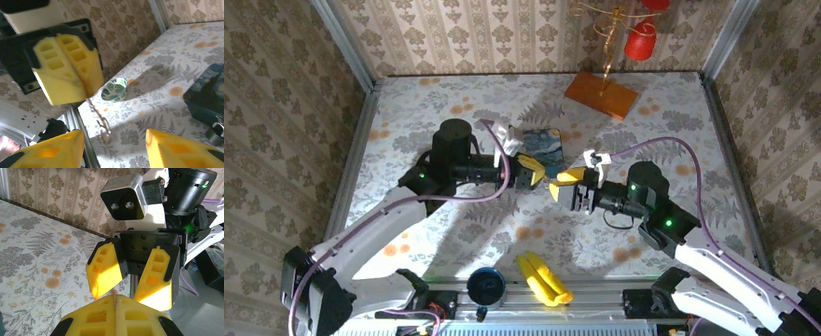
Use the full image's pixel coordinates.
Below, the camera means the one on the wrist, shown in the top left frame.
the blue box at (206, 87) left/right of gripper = right
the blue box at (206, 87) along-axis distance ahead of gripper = 194 mm
